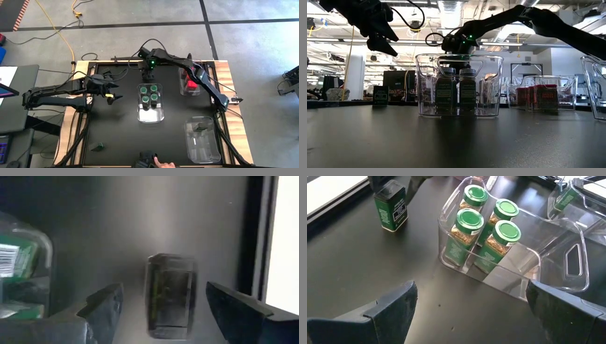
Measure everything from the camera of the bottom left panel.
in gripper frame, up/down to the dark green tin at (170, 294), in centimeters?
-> down by 0.2cm
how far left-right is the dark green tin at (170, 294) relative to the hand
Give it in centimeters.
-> right by 0.3cm
